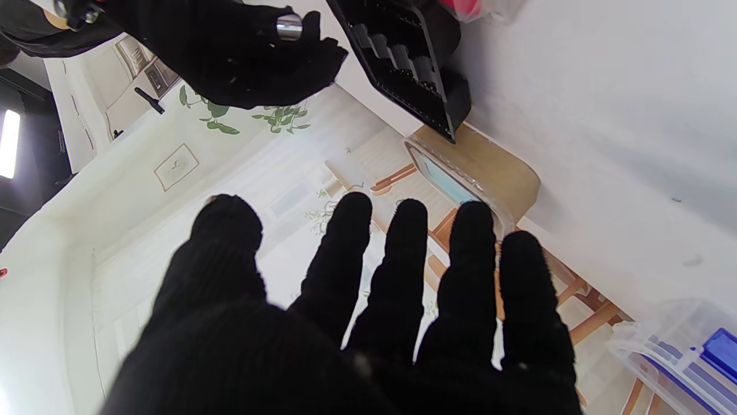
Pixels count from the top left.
<question>Which one is closer to the lens, the point at 398,236 or the point at 597,207, in this image? Tell me briefly.</question>
<answer>It looks like the point at 398,236 is nearer.</answer>
<question>The point at 234,178 is how far from the camera? Report lengths in centimetres. Tell me briefly.</question>
<answer>I'd estimate 83.6 centimeters.</answer>
<question>How far away does the point at 61,310 sit from the point where this was shot? Report lengths in centimetres. Tell me briefly.</question>
<answer>It's about 75.4 centimeters away.</answer>
<question>How far does the point at 597,207 sit from the point at 398,236? Report lengths in centimetres. Tell me briefly.</question>
<answer>Approximately 22.7 centimeters.</answer>
<question>what is distance between the point at 731,121 and the point at 61,310
Report lengths in centimetres. Tell me briefly.</question>
<answer>I'd say 113.9 centimeters.</answer>
